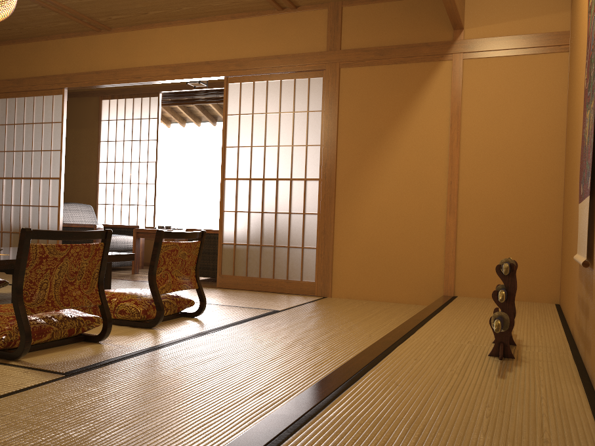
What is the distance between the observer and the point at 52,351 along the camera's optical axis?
255 cm

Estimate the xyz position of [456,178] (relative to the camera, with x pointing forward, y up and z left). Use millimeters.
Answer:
(4536, 349, -1239)

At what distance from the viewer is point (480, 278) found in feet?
14.7

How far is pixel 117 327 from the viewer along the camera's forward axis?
3.18 meters

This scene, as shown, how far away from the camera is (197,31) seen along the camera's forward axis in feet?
17.9

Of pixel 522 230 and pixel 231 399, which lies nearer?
pixel 231 399

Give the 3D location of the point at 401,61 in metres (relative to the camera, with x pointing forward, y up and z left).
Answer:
(4.72, 1.30, -0.84)

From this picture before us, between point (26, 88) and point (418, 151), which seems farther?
point (26, 88)

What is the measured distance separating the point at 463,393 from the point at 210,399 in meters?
0.82

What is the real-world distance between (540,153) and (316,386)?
3.22 meters

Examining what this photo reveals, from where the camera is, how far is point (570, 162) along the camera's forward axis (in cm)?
367

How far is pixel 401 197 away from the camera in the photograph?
4707mm

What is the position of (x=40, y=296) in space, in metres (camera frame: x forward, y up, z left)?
(2.45, -0.31, 1.09)

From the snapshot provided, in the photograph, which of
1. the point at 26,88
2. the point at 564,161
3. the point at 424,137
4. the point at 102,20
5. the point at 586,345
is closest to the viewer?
the point at 586,345

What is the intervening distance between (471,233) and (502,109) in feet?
3.16

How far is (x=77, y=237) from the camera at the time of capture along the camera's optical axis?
2553 mm

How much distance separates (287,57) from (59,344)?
3.30 m

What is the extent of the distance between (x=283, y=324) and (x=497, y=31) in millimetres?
2792

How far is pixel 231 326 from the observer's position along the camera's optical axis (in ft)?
10.9

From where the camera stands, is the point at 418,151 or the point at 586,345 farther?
the point at 418,151

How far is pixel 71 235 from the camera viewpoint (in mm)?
2523

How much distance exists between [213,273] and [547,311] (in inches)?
123

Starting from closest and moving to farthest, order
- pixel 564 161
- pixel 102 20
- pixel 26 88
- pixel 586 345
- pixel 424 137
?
pixel 586 345
pixel 564 161
pixel 424 137
pixel 102 20
pixel 26 88
